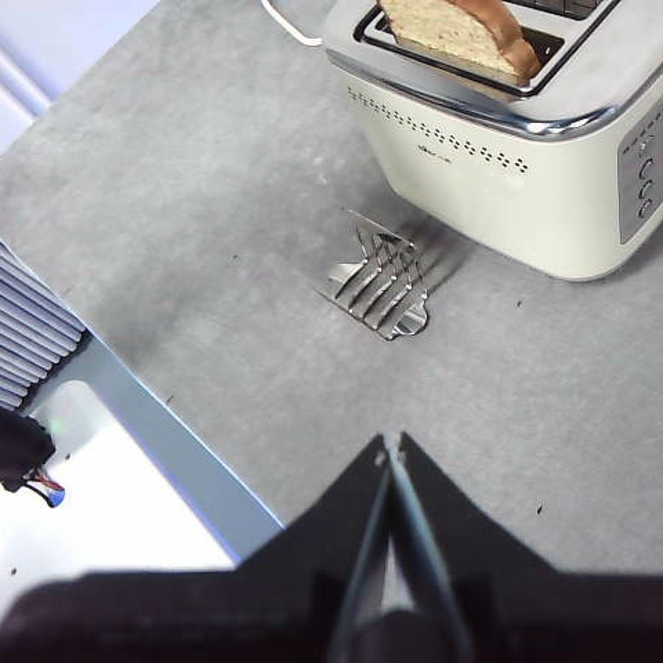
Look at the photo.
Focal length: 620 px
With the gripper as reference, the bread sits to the right.
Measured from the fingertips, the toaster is 0.294m away.
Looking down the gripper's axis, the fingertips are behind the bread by 0.290m.
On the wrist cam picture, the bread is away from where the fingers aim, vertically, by 0.102m up.
